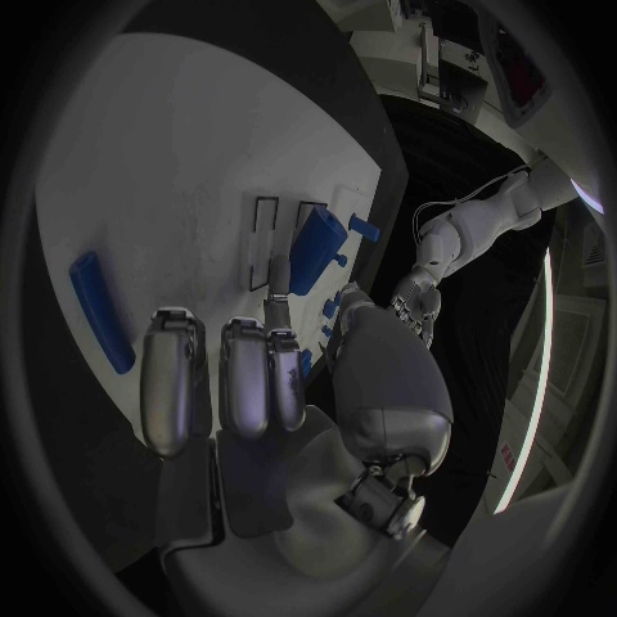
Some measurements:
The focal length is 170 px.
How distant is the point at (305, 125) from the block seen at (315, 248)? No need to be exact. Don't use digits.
Eight centimetres
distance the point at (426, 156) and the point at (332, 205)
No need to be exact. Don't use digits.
One hundred twenty-eight centimetres
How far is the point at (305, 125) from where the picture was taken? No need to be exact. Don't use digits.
Eleven centimetres
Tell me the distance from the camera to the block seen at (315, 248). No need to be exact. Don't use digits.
Thirteen centimetres
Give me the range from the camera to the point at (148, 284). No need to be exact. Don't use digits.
Seven centimetres
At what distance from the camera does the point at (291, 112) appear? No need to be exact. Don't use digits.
Nine centimetres
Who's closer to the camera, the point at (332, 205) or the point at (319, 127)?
The point at (319, 127)
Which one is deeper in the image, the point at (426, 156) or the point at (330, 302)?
The point at (426, 156)
